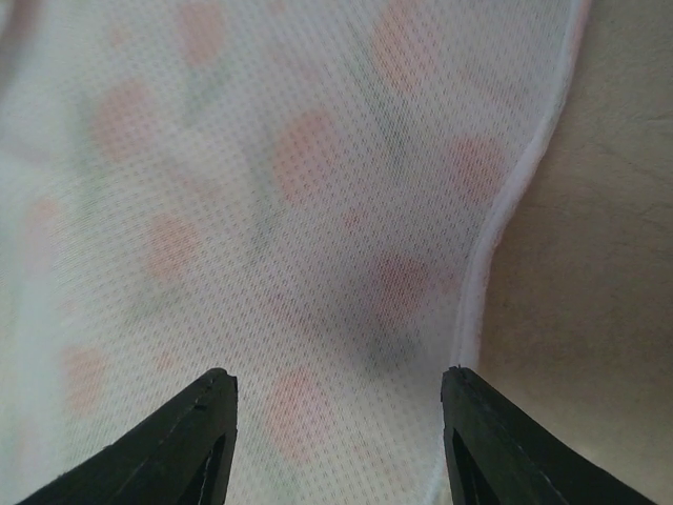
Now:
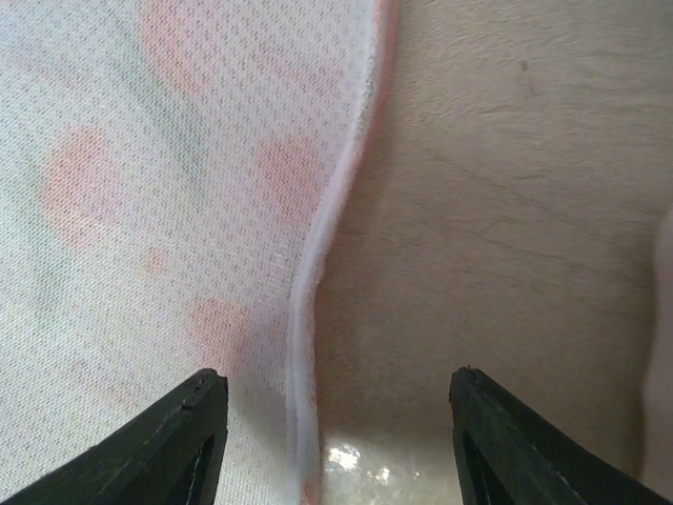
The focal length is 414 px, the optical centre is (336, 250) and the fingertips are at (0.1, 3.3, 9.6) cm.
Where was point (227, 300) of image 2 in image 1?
[410, 255]
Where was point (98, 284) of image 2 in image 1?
[302, 232]
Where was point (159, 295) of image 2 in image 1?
[352, 246]
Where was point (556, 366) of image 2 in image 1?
out of view
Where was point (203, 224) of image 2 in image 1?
[398, 195]
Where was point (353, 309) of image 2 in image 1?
[528, 267]
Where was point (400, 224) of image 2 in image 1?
[572, 201]
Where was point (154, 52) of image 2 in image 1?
[379, 57]
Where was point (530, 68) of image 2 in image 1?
out of view
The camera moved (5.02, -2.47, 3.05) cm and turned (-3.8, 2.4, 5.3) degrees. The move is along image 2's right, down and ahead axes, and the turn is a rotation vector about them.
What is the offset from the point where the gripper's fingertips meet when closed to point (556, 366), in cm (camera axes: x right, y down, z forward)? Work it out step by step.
Match in image 1: out of view, so can't triangulate
Estimated depth ≈ 9.9 cm
Right of the camera = (x - centre x) * depth / focal length = (556 - 336) * 9.9 / 414 = 5.3 cm
Down from the camera = (y - centre y) * depth / focal length = (366 - 250) * 9.9 / 414 = 2.8 cm
Offset = (right, down, depth) - fingertips = (5.3, 2.8, 9.9) - (0.1, 3.3, 9.6) = (5.2, -0.5, 0.3) cm
If I closed now, would that point be between the fingertips? no
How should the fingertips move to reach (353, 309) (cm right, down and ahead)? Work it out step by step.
Match in image 1: (528, 267)
Lens distortion: small
With the camera's turn undone = (528, 267) rotated by (3.8, -2.4, -5.3) degrees = (507, 223)
Parallax in x = 507 - 353 = 154 px
Pixels from centre = 507 - 336 = 171 px
Depth = (focal length * move right - pixels from centre * move ahead) / parallax = (414 * 5.02 - 171 * 3.05) / 154 = (2078.28 - 521.55) / 154 = 1556.73 / 154 = 10.1 cm
Right of the camera = (x - centre x) * depth / focal length = (353 - 336) * 10.1 / 414 = 0.4 cm
Down from the camera = (y - centre y) * depth / focal length = (309 - 250) * 10.1 / 414 = 1.4 cm
Offset = (right, down, depth) - fingertips = (0.4, 1.4, 10.1) - (0.1, 3.3, 9.6) = (0.3, -1.9, 0.5) cm
If I closed now, would that point be between the fingertips? maybe
